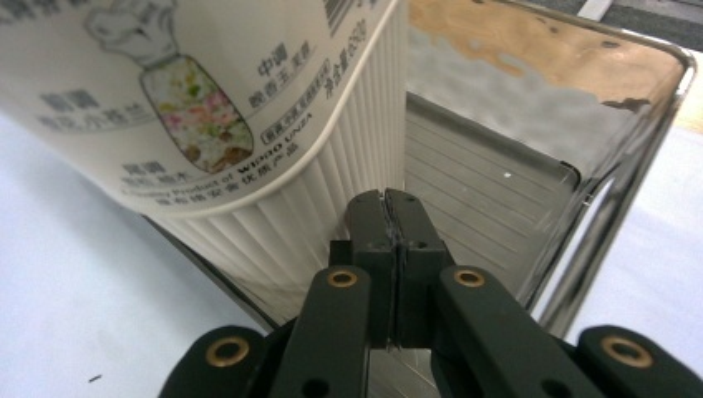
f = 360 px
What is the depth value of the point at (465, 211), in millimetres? 183mm
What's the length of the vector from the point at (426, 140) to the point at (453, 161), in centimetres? 2.0cm
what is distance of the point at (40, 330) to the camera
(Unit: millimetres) 181mm
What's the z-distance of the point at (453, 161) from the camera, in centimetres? 19.8cm
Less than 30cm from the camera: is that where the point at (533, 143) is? Yes
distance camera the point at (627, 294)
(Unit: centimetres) 15.7cm
